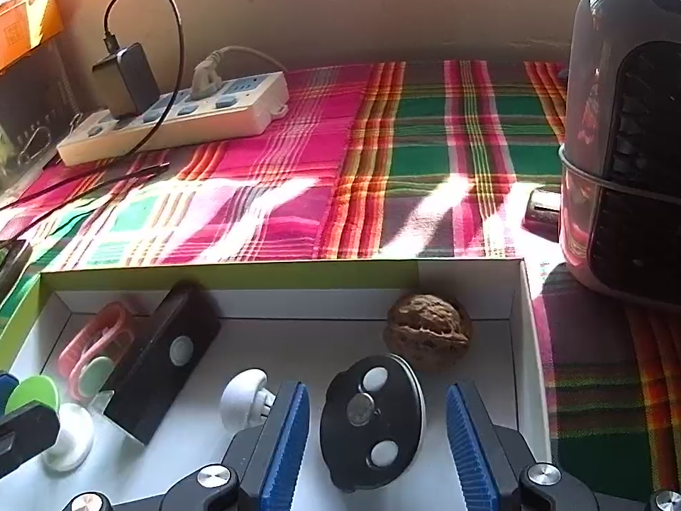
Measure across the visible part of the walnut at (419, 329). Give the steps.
Real size ≈ 3.0 cm
Endpoints: (388, 319), (469, 346)
Size in the image = √((469 - 388)² + (346 - 319)²) = 85 px
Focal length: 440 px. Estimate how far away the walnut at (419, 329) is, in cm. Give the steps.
Depth = focal length · real size / size in the image = 440 · 3.0 / 85 = 15.5 cm
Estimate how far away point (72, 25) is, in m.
0.411
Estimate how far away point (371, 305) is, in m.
0.172
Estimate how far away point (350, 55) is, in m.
0.426
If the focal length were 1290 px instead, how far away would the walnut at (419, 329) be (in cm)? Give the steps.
Depth = focal length · real size / size in the image = 1290 · 3.0 / 85 = 45.5 cm
